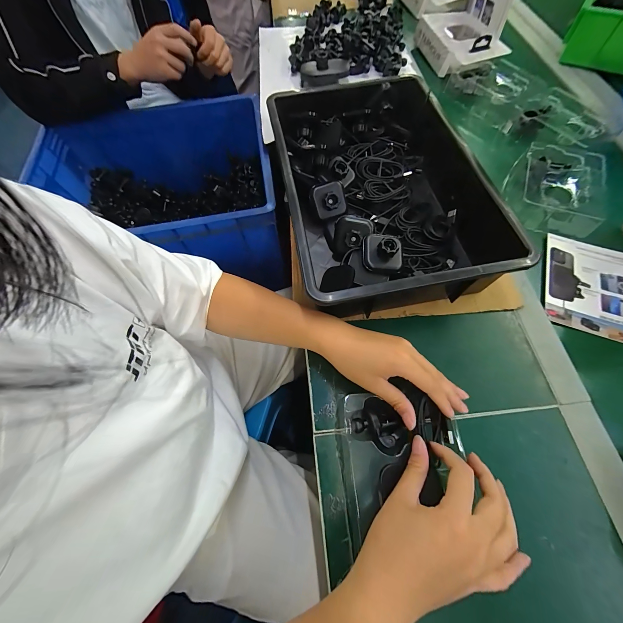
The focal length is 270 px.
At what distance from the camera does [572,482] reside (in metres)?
0.29

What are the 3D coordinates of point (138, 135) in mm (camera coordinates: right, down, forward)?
(-476, -485, 737)

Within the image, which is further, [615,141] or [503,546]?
[615,141]

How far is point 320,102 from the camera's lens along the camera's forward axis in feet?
1.53

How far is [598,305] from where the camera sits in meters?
0.38

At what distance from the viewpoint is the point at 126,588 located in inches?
8.01

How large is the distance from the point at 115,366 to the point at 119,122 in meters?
0.81

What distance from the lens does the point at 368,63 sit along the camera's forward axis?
630 millimetres

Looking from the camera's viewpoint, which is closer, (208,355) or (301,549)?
(301,549)

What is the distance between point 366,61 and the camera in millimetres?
631

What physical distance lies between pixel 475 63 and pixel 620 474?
2.612 ft

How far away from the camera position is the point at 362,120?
0.47 metres

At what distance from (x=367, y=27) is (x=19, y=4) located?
726mm

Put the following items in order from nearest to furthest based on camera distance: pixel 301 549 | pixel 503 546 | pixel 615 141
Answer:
pixel 503 546
pixel 301 549
pixel 615 141

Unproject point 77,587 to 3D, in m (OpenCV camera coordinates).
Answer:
(-0.157, 0.185, 0.179)

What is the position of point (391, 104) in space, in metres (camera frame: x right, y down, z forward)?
(0.143, -0.369, 0.477)

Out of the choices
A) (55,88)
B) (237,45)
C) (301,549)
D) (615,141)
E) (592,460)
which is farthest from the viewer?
(237,45)

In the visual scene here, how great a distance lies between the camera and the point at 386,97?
0.48 m

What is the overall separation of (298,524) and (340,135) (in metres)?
0.63

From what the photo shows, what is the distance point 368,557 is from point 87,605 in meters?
0.20

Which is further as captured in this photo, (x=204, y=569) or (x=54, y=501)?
(x=204, y=569)

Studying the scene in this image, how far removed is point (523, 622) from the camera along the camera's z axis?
25.4 cm

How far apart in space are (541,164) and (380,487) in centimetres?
57.2
